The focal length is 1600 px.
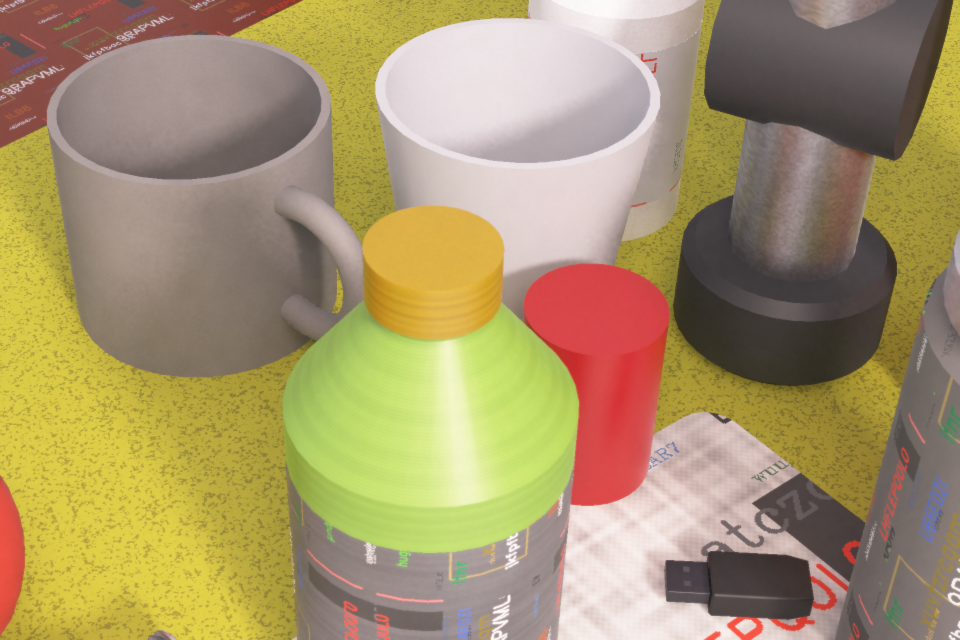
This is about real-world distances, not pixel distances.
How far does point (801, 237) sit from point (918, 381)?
148 millimetres

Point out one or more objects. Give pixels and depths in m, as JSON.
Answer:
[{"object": "cylinder", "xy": [605, 368], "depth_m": 0.445}, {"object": "cup", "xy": [521, 118], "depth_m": 0.535}]

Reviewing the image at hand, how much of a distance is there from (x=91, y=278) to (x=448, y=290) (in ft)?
0.72

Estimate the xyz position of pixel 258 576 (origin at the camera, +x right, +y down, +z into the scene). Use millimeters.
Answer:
(-63, 73, 458)

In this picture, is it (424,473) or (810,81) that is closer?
(424,473)

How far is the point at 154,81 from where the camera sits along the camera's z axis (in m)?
0.55

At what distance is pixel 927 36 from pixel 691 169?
176mm

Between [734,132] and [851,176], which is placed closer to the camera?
[851,176]

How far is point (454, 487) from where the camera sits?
1.117 ft

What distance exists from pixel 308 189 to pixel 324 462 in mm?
173

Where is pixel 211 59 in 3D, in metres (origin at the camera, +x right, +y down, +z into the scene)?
(-0.091, -0.089, 0.545)

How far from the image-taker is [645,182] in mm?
573

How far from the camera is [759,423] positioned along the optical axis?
0.51 meters

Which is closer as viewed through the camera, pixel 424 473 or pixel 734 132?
pixel 424 473

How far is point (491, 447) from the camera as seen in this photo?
0.34 metres

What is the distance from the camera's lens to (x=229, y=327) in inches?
20.15

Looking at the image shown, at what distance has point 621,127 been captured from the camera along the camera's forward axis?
0.51m

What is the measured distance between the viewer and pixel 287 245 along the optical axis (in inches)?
19.90
